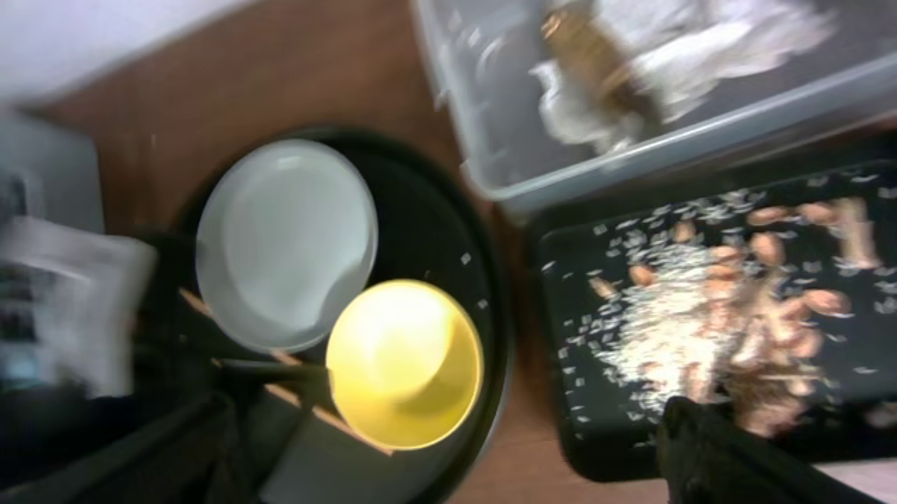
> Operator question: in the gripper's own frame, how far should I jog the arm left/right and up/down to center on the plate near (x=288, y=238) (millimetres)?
Left: 149 millimeters and down: 94 millimeters.
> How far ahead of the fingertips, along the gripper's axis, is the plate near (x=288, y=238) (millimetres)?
319 millimeters.
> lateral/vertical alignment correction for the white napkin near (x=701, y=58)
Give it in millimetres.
Right: 186 millimeters and up: 63 millimeters.
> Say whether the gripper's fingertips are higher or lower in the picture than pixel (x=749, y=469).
Higher.
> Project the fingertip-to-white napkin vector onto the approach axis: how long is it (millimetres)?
289 millimeters.
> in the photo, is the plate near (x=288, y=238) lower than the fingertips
No.
